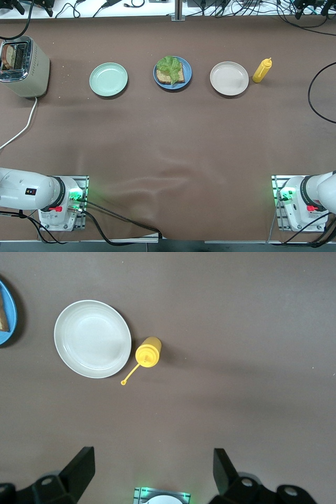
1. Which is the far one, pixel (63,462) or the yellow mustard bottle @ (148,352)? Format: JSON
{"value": "pixel (63,462)"}
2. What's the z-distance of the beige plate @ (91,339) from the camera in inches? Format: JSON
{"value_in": 21.1}
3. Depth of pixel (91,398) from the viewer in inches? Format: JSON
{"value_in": 23.4}
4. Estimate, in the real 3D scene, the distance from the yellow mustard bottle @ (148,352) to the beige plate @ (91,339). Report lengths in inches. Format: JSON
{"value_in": 8.7}
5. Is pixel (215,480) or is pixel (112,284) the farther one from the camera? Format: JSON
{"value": "pixel (112,284)"}
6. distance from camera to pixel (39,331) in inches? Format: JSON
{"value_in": 21.1}
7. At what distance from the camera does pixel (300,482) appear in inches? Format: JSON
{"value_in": 26.7}
